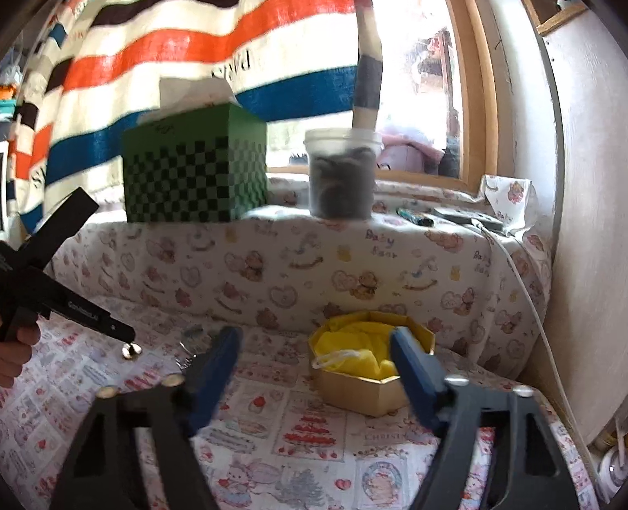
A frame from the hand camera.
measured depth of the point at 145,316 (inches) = 11.7
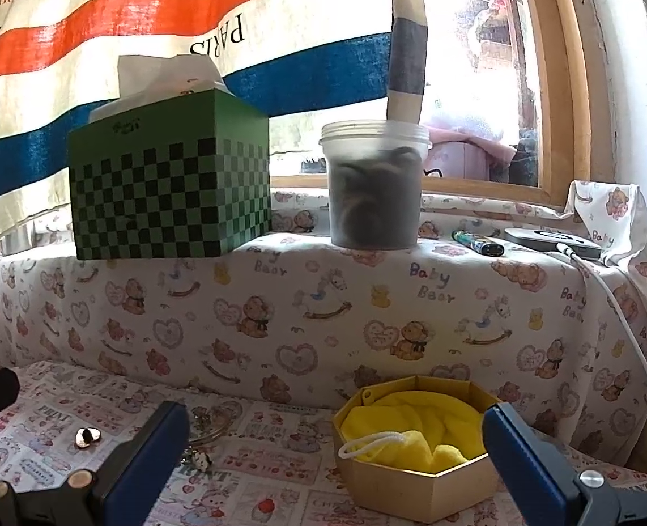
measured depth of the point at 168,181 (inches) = 9.9
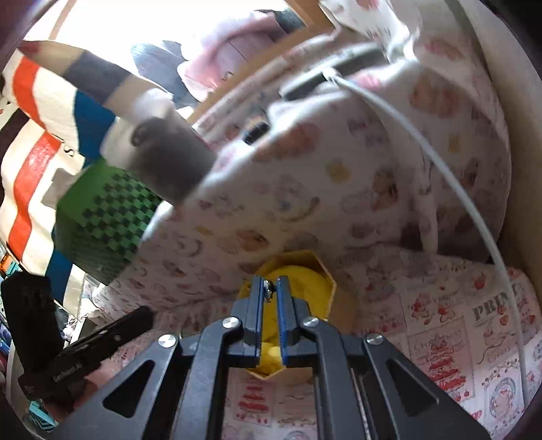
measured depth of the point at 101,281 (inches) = 11.2
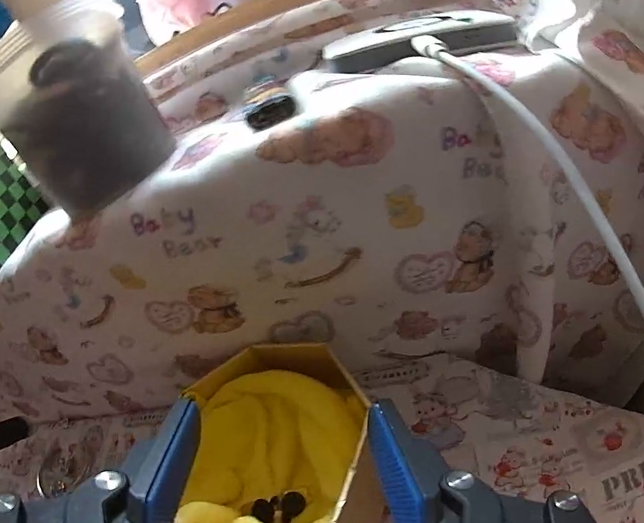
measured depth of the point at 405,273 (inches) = 6.7
